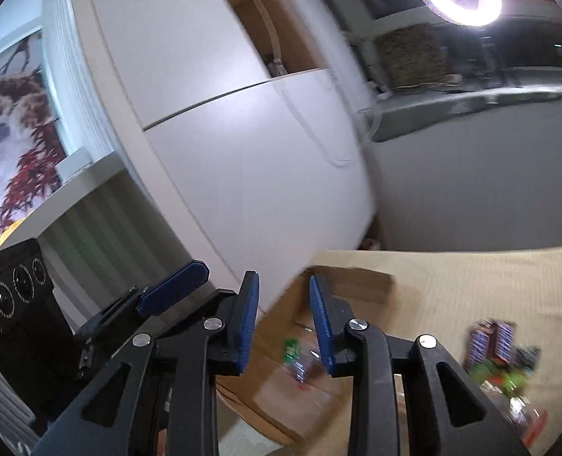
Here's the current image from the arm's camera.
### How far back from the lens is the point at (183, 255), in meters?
Looks like 0.334 m.

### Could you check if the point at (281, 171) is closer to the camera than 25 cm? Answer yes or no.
no

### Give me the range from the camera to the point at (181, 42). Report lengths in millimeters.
Estimated at 283 mm.

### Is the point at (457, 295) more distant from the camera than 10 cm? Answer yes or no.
yes

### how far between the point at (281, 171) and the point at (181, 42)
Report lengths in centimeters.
It comes to 31.9 cm.

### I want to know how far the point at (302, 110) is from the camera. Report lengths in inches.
Close to 20.0 in.

